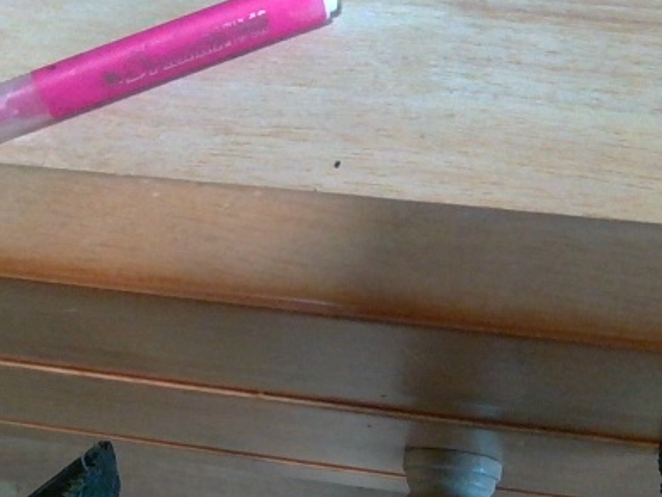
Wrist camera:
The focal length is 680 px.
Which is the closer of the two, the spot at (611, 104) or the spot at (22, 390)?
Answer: The spot at (22, 390)
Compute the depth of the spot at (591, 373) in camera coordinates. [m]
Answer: Around 0.078 meters
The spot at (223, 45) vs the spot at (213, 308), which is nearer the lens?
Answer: The spot at (213, 308)
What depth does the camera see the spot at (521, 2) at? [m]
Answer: Around 0.220 meters
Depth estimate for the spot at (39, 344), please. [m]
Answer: Around 0.095 meters
